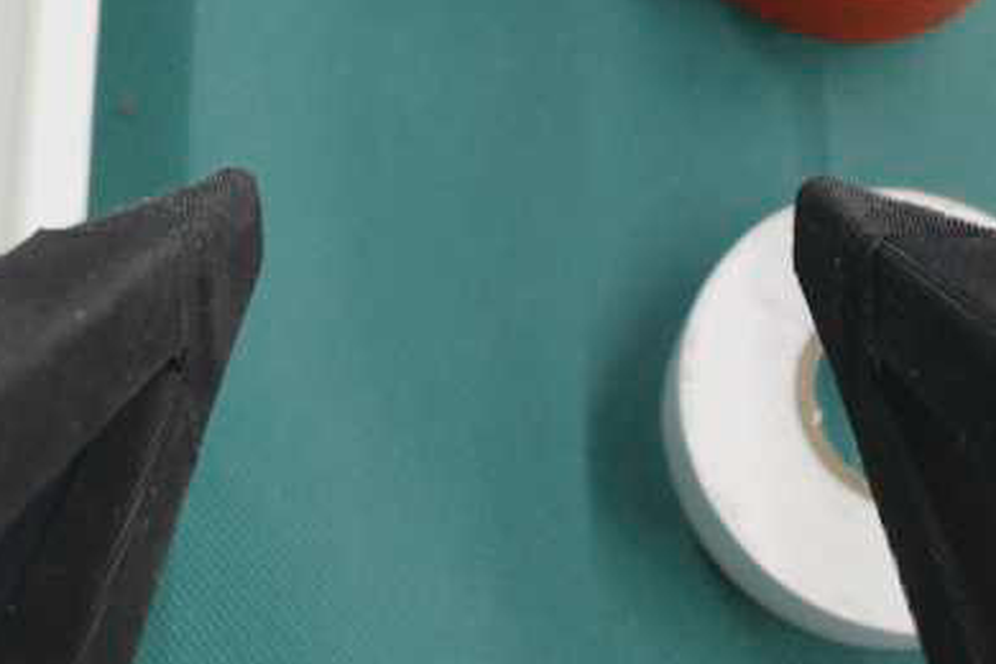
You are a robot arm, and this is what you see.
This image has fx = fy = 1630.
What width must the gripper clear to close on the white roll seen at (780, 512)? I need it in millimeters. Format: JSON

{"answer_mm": 25}

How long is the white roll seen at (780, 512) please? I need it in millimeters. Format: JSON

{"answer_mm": 60}

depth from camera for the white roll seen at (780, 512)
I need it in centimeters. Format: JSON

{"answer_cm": 26.0}

